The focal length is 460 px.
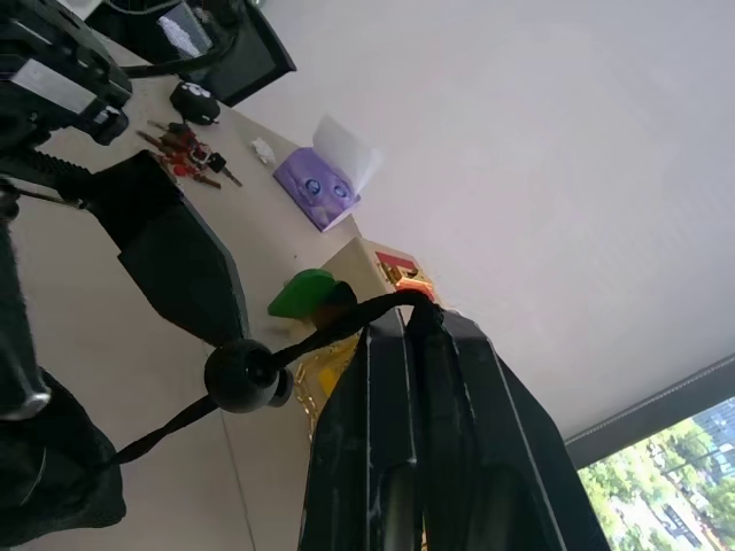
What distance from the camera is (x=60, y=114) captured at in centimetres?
14.7

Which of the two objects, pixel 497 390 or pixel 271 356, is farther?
pixel 271 356

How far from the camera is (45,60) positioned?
12.9cm

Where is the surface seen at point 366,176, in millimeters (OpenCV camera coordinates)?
(8, -165, 768)

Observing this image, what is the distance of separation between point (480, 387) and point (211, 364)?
7.6 cm

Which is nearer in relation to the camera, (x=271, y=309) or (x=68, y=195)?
(x=68, y=195)

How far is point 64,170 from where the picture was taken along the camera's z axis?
0.515 ft

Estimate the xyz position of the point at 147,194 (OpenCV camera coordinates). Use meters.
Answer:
(-0.073, -0.027, 0.153)

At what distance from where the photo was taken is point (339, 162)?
0.72 metres

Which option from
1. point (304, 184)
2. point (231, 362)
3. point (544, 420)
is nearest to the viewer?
point (544, 420)

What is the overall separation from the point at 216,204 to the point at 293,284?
173 mm

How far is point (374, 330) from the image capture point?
82mm

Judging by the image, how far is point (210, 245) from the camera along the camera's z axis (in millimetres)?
148

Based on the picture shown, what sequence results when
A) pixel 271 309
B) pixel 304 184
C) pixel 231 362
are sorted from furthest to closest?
pixel 304 184
pixel 271 309
pixel 231 362

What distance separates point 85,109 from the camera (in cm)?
15.3

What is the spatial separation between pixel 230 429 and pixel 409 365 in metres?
0.30

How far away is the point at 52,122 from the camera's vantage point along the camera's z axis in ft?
0.48

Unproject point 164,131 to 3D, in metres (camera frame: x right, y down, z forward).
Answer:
(-0.240, -0.173, 0.547)

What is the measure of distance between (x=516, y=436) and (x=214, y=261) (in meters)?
0.11

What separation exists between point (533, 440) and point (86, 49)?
6.36 inches

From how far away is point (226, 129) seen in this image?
706 mm

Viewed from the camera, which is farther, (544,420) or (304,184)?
(304,184)
